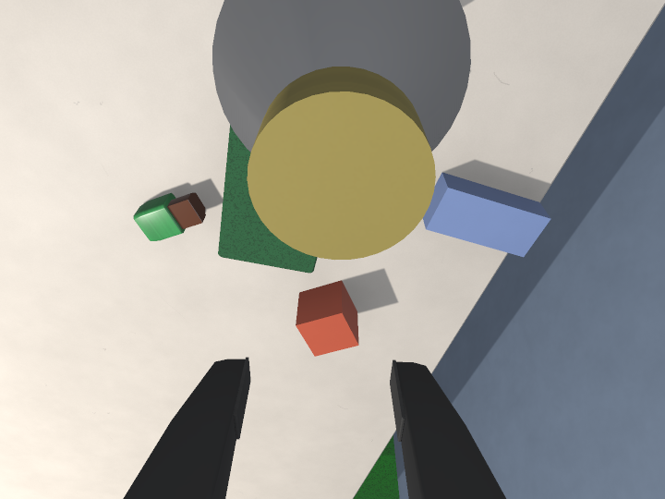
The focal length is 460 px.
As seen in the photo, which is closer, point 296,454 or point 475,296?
point 475,296

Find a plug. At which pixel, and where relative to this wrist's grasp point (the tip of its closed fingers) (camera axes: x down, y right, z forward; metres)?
(169, 215), offset (-0.050, -0.099, 0.174)

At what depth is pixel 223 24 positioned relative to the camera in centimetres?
11.0

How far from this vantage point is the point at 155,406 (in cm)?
43.4

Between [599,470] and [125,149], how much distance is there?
2.347 ft

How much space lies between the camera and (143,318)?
0.365 metres

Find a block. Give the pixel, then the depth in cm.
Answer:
(485, 215), 28.0 cm

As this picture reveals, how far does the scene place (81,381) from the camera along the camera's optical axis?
16.26 inches

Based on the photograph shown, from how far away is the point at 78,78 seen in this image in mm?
254

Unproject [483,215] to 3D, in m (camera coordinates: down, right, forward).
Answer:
(-0.021, 0.092, 0.280)

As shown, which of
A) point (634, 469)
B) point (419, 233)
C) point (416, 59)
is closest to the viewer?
point (416, 59)

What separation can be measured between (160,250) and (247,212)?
0.096 meters

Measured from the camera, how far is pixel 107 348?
38.7 cm

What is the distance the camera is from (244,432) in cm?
45.8

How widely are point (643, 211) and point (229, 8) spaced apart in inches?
28.87

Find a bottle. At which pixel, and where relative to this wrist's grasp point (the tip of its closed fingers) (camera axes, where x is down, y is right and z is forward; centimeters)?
(341, 123), offset (-4.8, 0.4, -4.4)

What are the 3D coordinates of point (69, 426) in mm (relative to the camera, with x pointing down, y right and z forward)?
(175, -261, 456)

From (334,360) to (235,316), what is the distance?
0.093 metres

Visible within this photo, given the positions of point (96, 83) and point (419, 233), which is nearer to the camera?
point (96, 83)

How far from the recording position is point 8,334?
378 mm
